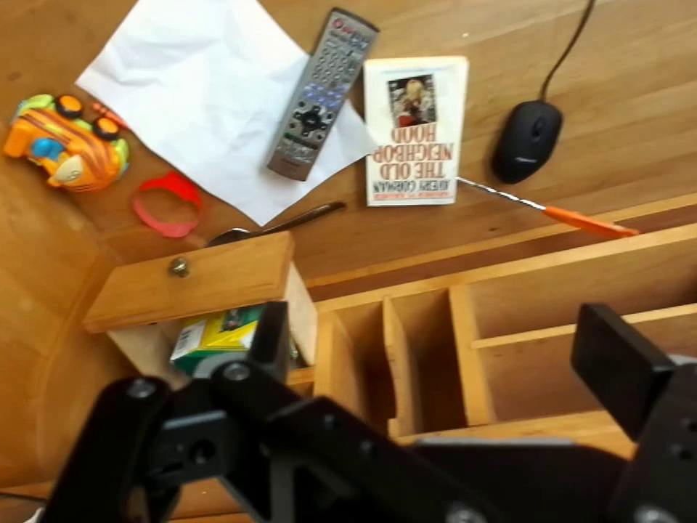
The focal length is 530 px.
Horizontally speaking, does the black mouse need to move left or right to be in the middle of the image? left
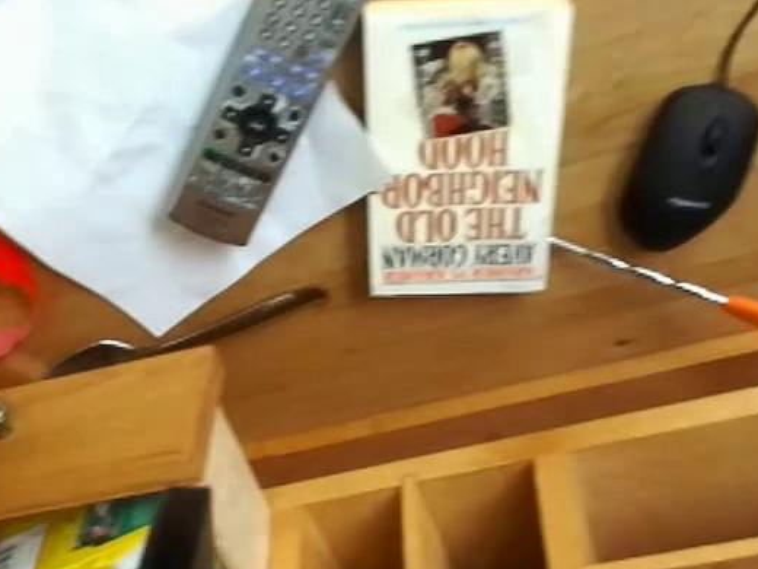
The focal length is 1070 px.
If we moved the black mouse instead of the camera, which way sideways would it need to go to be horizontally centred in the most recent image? left
